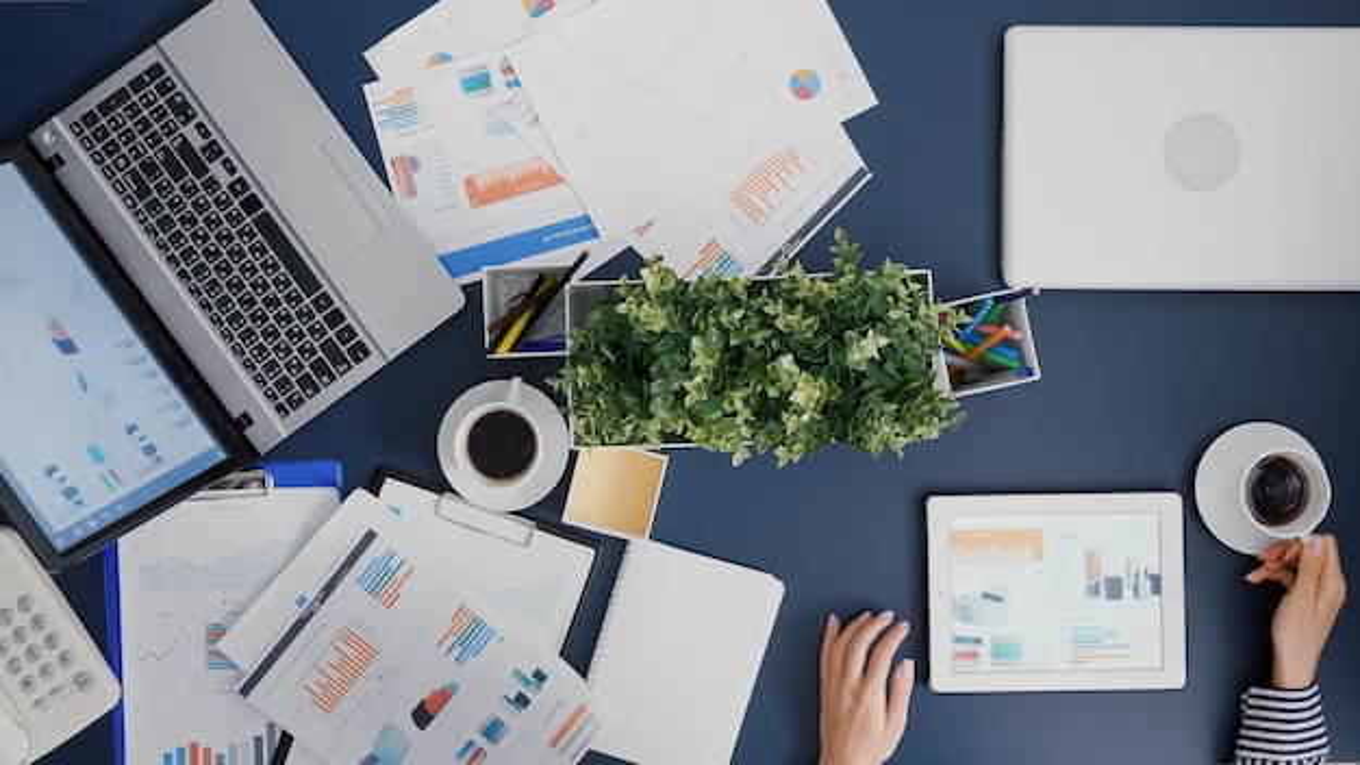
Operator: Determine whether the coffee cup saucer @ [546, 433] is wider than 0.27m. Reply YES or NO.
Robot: NO.
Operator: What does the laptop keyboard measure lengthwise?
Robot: 0.33m.
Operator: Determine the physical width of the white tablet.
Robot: 0.24m.
